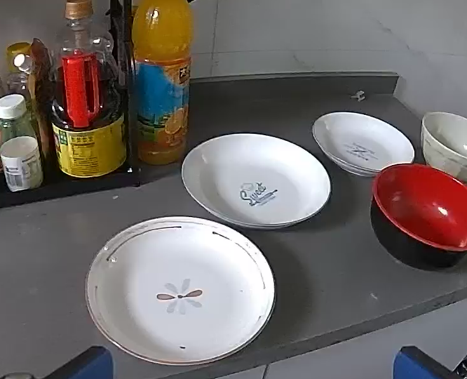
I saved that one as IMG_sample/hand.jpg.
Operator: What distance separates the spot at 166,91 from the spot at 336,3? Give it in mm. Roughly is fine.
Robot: around 415 mm
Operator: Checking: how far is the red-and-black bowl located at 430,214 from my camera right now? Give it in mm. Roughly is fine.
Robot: around 638 mm
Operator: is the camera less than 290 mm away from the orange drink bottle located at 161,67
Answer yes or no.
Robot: no
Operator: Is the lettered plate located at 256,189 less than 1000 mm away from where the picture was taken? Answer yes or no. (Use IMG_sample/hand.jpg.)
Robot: yes
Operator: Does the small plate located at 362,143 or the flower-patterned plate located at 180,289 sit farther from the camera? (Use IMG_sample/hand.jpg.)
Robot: the small plate
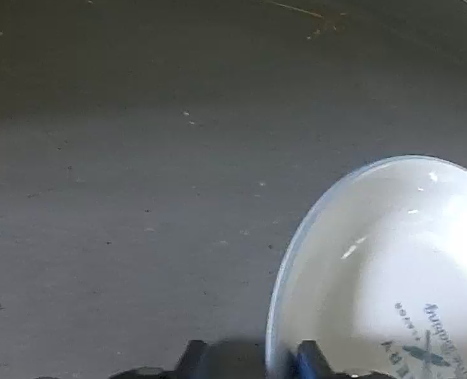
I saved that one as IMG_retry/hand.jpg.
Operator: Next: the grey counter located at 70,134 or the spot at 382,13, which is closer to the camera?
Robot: the grey counter located at 70,134
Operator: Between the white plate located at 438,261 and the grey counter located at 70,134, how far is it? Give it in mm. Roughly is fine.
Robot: around 176 mm
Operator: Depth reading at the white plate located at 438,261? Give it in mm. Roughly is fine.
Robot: around 210 mm
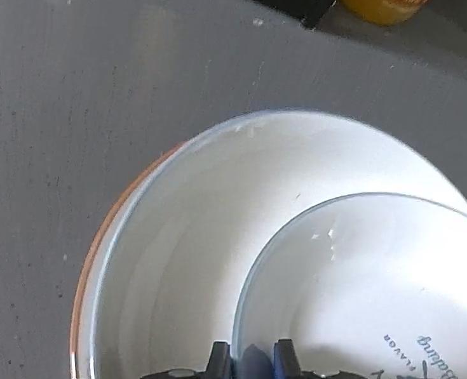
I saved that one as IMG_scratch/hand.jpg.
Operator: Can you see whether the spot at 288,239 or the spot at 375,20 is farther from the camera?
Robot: the spot at 375,20
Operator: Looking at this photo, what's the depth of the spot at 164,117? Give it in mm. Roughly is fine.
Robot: around 232 mm
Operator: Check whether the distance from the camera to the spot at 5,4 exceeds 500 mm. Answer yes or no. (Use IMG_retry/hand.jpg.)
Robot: no
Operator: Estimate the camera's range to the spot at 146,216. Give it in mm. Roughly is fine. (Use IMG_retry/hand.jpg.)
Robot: around 181 mm
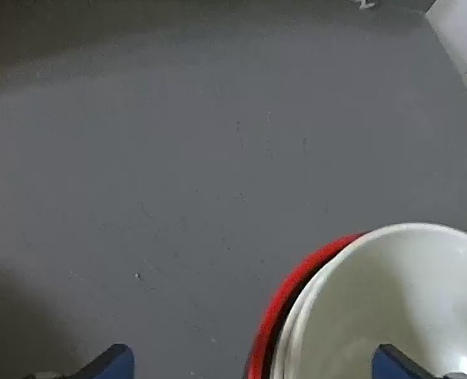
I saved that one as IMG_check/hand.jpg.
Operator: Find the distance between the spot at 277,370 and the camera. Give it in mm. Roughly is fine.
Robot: around 170 mm
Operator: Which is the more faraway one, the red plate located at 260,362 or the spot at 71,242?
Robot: the spot at 71,242
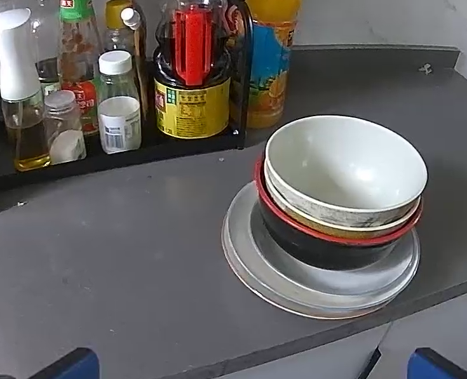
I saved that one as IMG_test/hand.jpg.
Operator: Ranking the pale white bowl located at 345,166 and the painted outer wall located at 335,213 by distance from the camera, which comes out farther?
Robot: the pale white bowl
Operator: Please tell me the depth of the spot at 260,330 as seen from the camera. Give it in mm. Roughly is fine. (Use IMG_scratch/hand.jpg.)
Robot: around 160 mm
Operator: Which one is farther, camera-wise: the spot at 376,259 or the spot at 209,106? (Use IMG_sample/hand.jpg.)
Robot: the spot at 209,106
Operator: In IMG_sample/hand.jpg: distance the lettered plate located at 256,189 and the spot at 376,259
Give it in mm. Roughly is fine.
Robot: around 199 mm
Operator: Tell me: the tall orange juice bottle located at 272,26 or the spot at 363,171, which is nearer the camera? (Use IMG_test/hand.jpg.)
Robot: the spot at 363,171
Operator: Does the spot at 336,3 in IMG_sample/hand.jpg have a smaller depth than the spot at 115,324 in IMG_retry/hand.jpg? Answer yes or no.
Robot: no
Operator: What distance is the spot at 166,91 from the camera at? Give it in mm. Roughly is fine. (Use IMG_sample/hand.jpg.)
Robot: around 635 mm
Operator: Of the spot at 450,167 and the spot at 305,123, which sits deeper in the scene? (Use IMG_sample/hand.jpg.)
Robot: the spot at 305,123
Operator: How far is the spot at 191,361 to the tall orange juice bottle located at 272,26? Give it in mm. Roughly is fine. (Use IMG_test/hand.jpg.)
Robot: around 425 mm
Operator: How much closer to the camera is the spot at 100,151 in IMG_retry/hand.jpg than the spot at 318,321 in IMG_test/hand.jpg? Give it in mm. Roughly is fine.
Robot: 273 mm
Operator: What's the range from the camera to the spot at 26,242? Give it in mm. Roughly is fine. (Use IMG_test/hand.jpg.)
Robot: around 509 mm
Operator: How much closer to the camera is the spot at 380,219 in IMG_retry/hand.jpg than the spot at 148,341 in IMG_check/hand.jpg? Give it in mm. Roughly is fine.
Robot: 57 mm
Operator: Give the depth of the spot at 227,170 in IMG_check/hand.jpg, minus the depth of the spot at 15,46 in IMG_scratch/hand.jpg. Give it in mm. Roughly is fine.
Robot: 113 mm
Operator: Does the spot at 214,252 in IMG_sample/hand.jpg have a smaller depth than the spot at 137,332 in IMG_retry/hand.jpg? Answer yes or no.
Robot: no
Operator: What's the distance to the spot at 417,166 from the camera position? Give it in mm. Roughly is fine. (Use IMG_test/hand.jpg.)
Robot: around 443 mm
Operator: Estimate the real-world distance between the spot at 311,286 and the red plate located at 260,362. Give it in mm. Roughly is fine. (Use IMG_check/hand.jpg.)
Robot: around 37 mm
